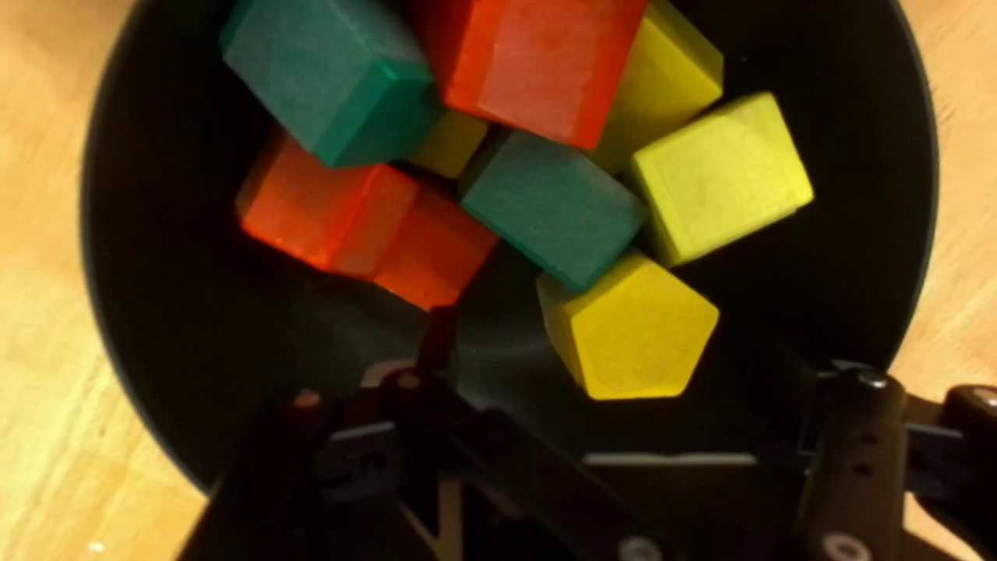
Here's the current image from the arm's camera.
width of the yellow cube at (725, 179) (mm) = 33
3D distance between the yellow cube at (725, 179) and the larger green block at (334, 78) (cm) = 8.4
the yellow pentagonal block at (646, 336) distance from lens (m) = 0.136
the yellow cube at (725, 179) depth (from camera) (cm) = 12.4
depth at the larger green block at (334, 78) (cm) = 11.2
